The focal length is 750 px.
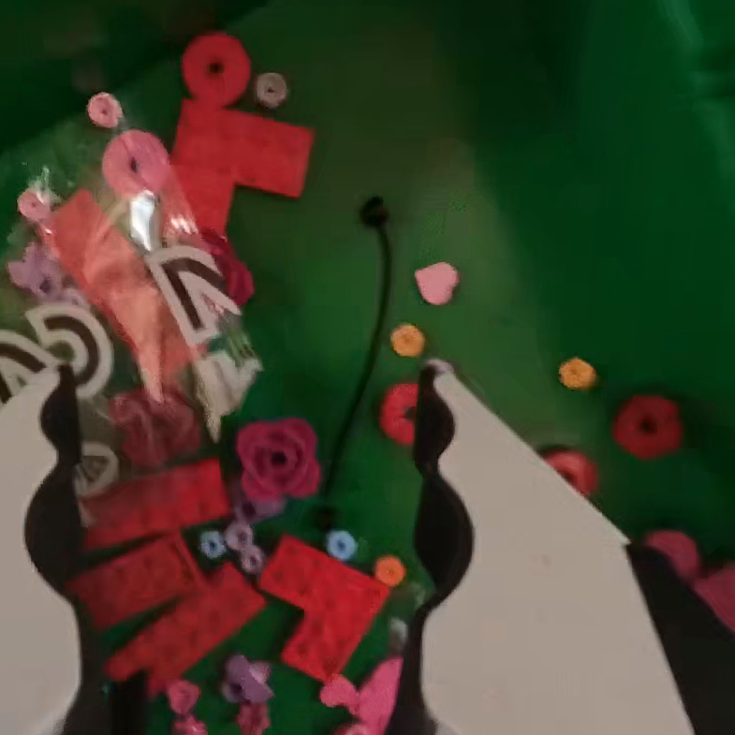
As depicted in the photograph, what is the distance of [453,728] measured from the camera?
68 mm

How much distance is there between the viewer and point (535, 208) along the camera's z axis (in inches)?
7.88

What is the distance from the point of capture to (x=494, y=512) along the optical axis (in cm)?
9.9

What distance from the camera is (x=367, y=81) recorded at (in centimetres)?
19.3

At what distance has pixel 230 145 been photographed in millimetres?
187
